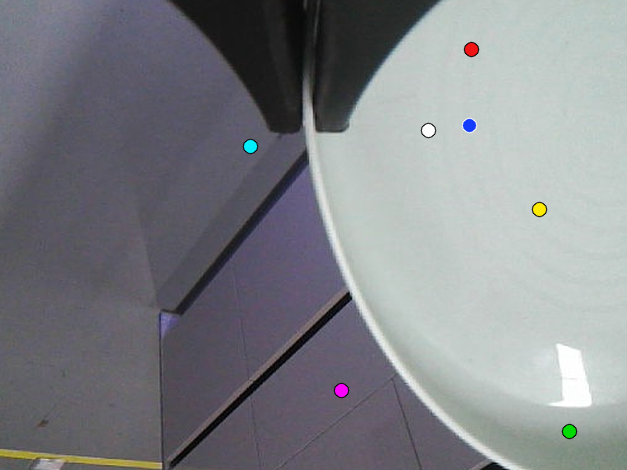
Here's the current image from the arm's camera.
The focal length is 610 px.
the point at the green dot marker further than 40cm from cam no
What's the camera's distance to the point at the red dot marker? approximately 16.2cm
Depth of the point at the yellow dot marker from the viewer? approximately 16.9cm
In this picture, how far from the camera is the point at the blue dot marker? approximately 16.4cm
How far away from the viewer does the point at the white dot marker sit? approximately 16.1cm
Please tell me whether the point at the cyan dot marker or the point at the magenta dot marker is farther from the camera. the point at the cyan dot marker
